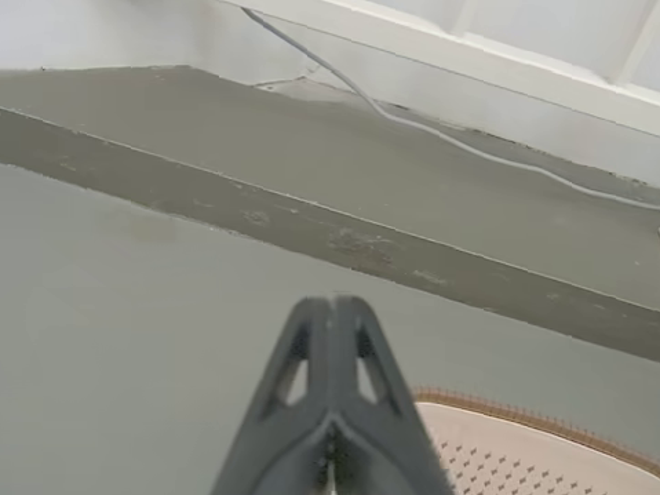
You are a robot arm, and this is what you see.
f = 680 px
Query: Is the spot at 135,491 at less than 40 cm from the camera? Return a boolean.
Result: false
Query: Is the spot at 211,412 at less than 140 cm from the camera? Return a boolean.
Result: true
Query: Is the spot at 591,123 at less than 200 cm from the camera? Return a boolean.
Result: true
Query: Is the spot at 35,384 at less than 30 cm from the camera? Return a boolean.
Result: false
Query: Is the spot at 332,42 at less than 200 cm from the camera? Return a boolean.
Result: true
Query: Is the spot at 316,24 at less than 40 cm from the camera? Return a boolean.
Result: false
